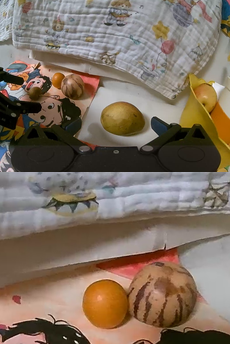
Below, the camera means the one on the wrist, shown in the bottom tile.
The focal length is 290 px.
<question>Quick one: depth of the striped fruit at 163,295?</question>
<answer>19.8 centimeters.</answer>
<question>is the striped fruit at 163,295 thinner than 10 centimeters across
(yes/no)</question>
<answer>Yes.</answer>
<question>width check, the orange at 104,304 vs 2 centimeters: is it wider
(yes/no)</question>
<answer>Yes.</answer>
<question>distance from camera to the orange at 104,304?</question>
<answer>20.6 centimeters.</answer>
